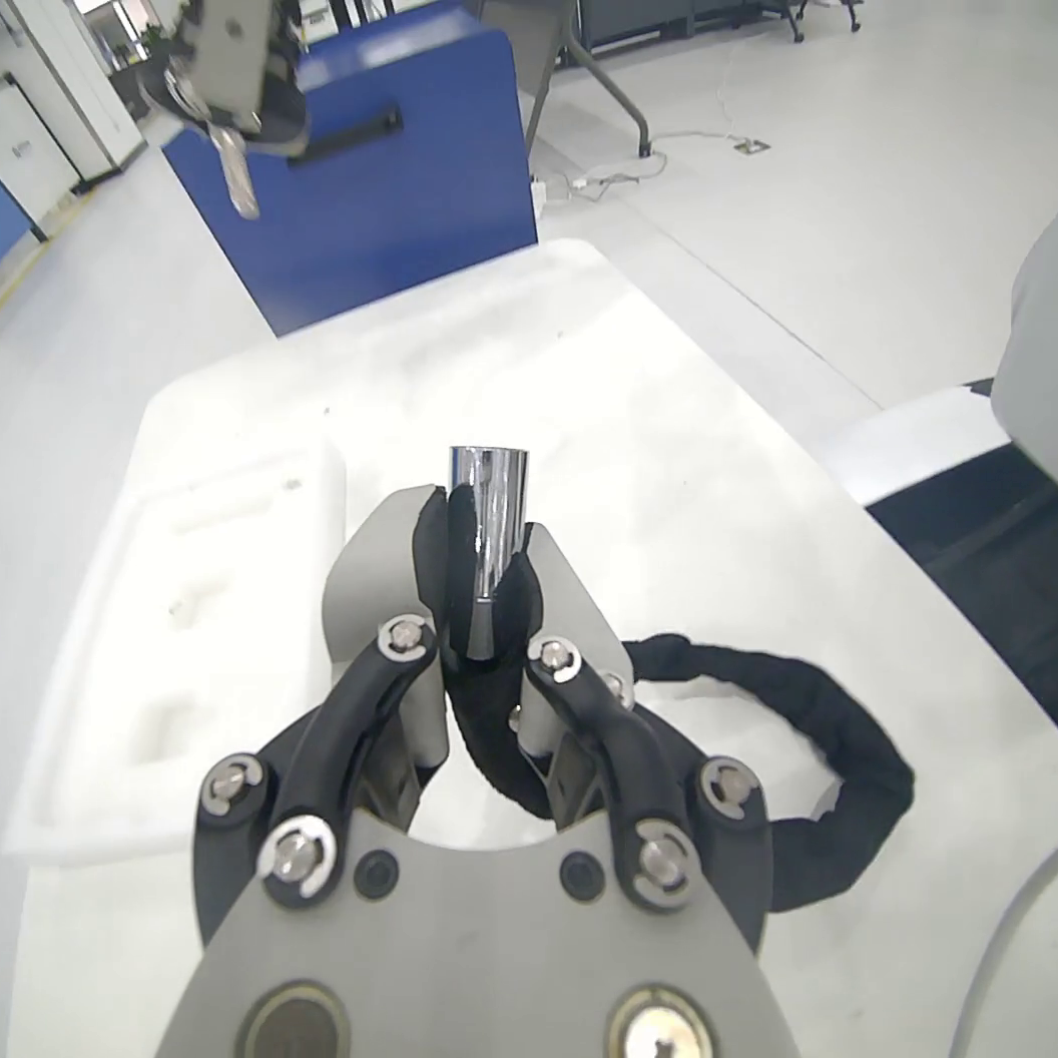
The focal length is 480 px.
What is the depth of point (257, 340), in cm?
187.3
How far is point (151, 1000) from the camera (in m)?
0.226
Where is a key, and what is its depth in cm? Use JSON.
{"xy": [236, 183], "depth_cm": 16.5}
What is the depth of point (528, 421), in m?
0.427
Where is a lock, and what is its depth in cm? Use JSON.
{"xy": [488, 477], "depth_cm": 11.8}
